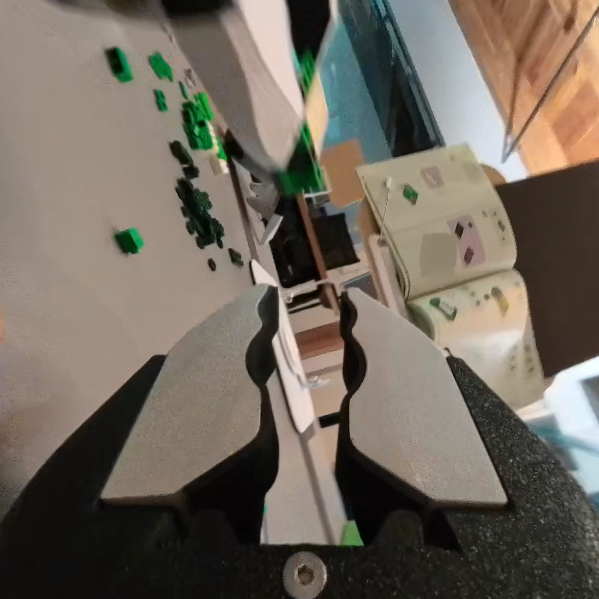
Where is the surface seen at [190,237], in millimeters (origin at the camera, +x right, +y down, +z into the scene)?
(-82, -44, 285)

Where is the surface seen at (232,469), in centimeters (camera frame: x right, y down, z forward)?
(-1.2, 3.1, 6.6)

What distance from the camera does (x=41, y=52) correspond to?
171 millimetres

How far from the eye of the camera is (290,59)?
3.83 inches

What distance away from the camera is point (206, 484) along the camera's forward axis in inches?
2.48

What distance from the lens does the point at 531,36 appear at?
12.734 ft

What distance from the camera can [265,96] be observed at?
0.093m

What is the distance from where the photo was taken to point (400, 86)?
463.8 cm

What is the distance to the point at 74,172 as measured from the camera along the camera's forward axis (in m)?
0.166

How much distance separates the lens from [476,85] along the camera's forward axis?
4297mm

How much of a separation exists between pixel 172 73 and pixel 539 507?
1.474ft

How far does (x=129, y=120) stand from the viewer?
244mm

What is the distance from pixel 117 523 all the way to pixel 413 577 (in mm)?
45

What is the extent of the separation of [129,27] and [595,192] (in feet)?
2.057

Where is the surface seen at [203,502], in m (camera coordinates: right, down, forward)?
(-0.016, 0.035, 0.062)
